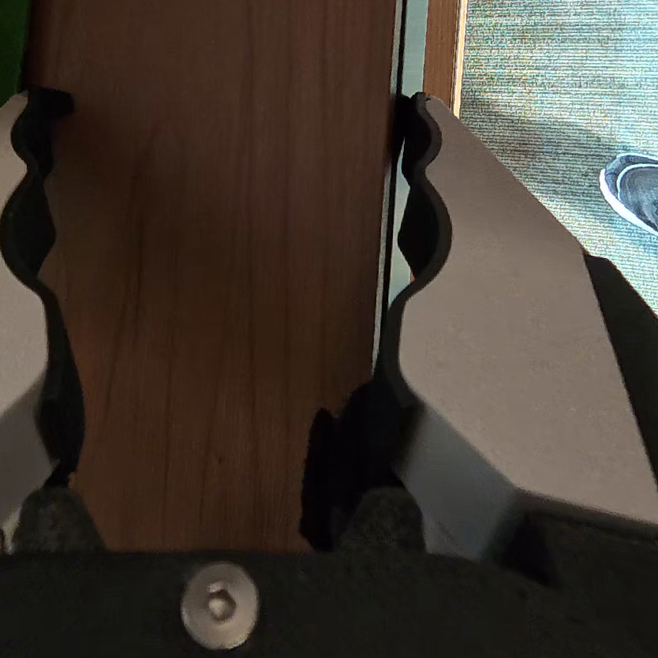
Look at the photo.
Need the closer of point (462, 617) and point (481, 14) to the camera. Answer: point (462, 617)
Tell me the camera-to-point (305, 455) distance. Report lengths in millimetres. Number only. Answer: 136
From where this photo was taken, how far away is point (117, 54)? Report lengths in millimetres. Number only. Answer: 127
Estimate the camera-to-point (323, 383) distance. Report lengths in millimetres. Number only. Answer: 133
